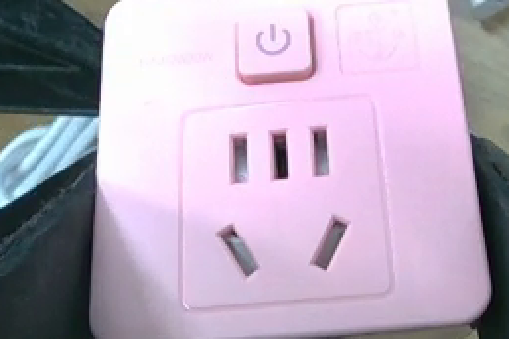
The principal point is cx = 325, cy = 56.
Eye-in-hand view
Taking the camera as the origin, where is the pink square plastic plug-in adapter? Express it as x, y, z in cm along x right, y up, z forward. -0.5, -2.3, 11.7
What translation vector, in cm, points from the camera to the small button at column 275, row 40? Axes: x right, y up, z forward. -0.8, 0.3, 12.5
